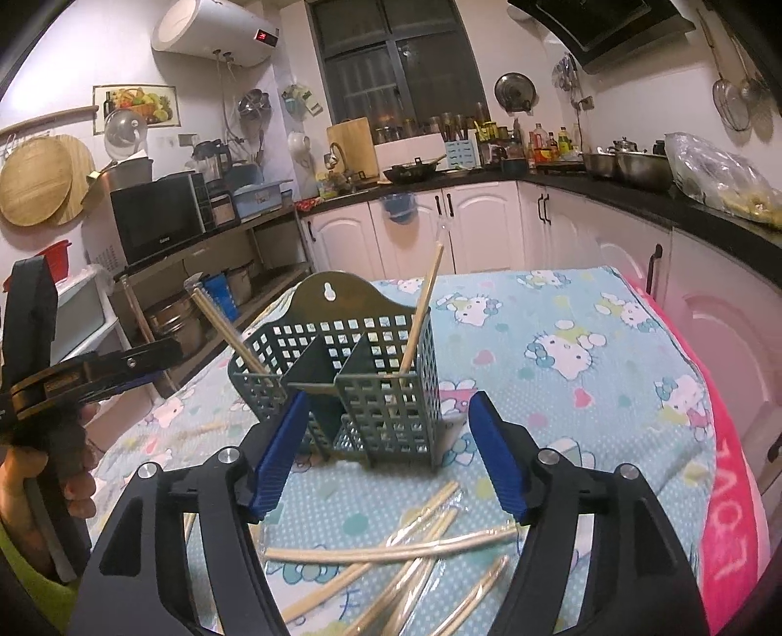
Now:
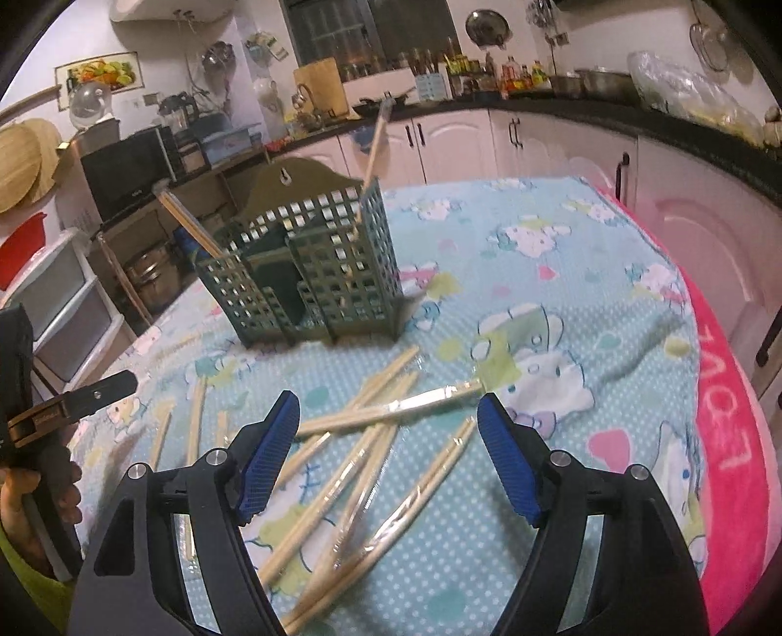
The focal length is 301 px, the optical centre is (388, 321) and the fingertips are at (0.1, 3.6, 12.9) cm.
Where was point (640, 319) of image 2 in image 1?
[666, 449]
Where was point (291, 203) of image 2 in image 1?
[334, 320]
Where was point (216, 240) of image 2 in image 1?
[252, 348]
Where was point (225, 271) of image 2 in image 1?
[262, 387]
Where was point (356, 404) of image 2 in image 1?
[395, 537]
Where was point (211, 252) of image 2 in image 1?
[247, 362]
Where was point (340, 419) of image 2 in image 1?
[380, 552]
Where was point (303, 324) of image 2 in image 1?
[341, 445]
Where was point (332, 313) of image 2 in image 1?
[374, 442]
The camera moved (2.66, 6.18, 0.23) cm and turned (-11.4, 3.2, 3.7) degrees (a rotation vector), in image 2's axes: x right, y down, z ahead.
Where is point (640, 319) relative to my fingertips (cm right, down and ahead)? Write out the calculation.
Same point in image 1: (666, 449)
Lens distortion: too large to triangulate
Depth by eye: about 18.0 cm
Right of the camera: about 20.5 cm
Down from the camera: about -0.2 cm
From the fingertips = (right, down, depth) - fingertips = (20.5, -0.2, 18.0) - (0.1, 3.6, 12.9) = (20.4, -3.8, 5.1) cm
Between the fingers? no
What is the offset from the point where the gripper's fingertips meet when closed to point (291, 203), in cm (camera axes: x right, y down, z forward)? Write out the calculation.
Same point in image 1: (334, 320)
Lens distortion: too large to triangulate
Depth by eye: about 26.1 cm
Right of the camera: about -9.3 cm
Down from the camera: about -11.3 cm
From the fingertips = (right, down, depth) - fingertips = (-9.3, -11.3, 26.1) - (0.1, 3.6, 12.9) = (-9.4, -14.9, 13.2) cm
Between the fingers? no
